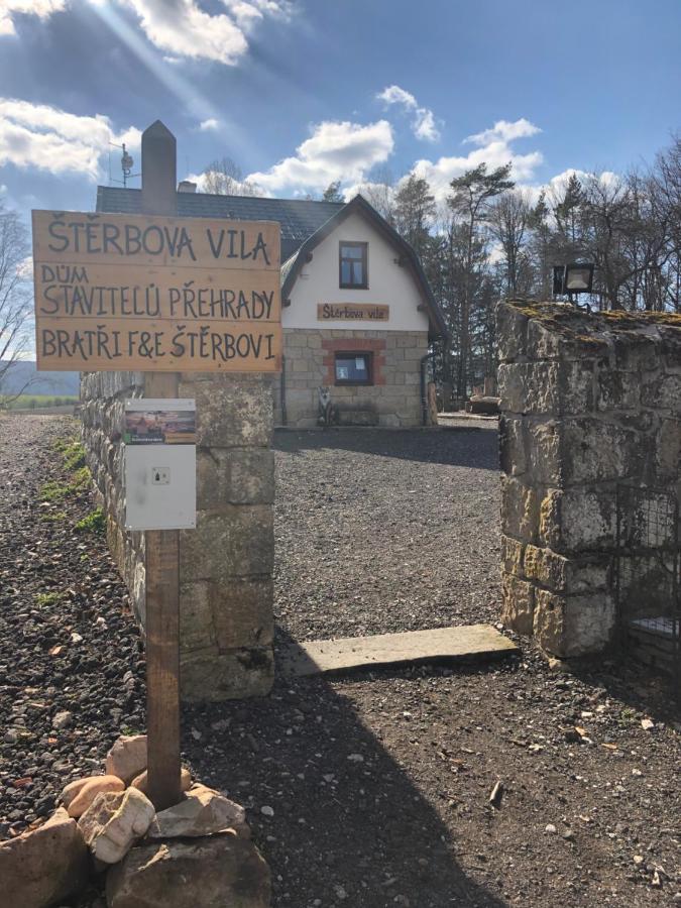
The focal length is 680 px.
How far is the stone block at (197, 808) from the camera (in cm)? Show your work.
Edges: (148, 830), (245, 815)
Real size ≈ 31.7 cm
Size in the image = sqrt((245 - 148)^2 + (830 - 815)^2) = 98 px
Depth = focal length * real size / size in the image = 680 * 31.7 / 98 = 220.0 cm
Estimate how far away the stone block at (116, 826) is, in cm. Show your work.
Edges: (145, 795), (90, 853)
Real size ≈ 24.7 cm
Size in the image = sqrt((145 - 90)^2 + (853 - 795)^2) = 80 px
Depth = focal length * real size / size in the image = 680 * 24.7 / 80 = 209.9 cm
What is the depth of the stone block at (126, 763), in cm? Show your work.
Edges: (128, 736), (128, 785)
Real size ≈ 18.3 cm
Size in the image = 785 - 736 = 49 px
Depth = focal length * real size / size in the image = 680 * 18.3 / 49 = 254.0 cm
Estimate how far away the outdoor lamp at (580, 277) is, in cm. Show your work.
Edges: (578, 263), (578, 294)
Real size ≈ 25.3 cm
Size in the image = 294 - 263 = 31 px
Depth = focal length * real size / size in the image = 680 * 25.3 / 31 = 555.0 cm
